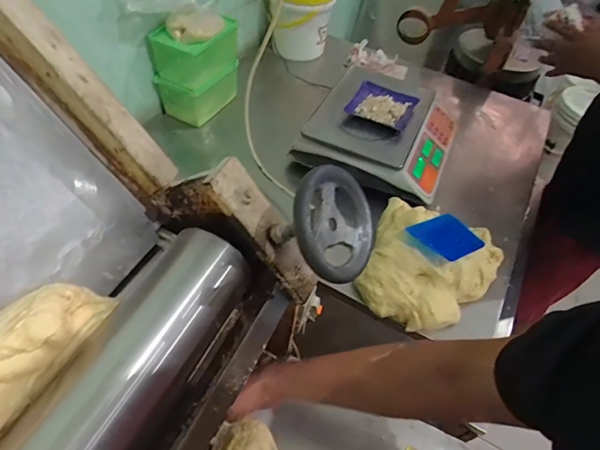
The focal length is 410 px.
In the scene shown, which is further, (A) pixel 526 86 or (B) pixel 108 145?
(A) pixel 526 86

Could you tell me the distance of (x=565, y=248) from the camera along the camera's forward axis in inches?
56.72

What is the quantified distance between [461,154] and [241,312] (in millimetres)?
794

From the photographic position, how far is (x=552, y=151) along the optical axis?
75.97 inches

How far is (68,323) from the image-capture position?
0.412 metres

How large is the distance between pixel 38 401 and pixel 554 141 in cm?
213.8

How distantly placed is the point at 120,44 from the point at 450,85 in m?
0.974

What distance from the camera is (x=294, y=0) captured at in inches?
43.09

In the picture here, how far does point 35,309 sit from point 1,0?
308 millimetres

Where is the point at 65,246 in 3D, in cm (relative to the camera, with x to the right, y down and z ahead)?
(-27.6, 2.6, 47.9)

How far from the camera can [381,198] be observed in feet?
2.956

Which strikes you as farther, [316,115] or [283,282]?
[316,115]

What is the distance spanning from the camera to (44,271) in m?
0.461

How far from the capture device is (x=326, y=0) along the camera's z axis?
1099 millimetres

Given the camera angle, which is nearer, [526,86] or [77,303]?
[77,303]

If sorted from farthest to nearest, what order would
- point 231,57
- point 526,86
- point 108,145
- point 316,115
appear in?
point 526,86 → point 231,57 → point 316,115 → point 108,145

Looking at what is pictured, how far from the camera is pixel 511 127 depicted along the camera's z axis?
109.7 cm

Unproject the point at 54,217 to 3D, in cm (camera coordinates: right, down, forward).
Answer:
(-28.6, -0.8, 47.4)

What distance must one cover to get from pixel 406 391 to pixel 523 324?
36.45 inches

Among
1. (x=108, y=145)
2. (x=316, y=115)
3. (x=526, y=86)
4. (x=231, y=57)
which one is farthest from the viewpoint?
(x=526, y=86)

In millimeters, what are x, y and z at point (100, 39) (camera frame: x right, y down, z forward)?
(-402, -374, 819)

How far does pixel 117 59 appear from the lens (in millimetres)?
876

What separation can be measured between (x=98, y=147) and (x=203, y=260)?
193 millimetres
